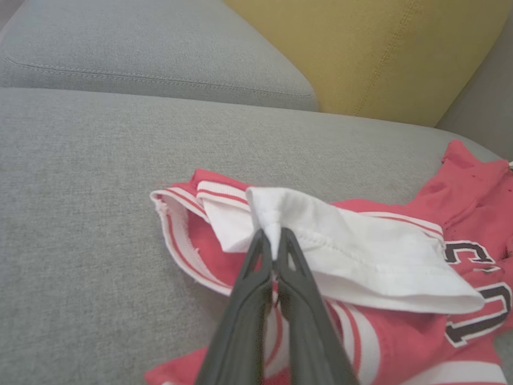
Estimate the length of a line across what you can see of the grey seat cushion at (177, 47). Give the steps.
Real span ≈ 50.1 cm
Edges: (6, 35), (284, 56)
Span in the image = √((284 − 6)² + (56 − 35)²) = 279 px
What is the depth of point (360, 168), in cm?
27.3
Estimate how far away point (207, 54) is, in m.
0.476
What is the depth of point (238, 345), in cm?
6.2
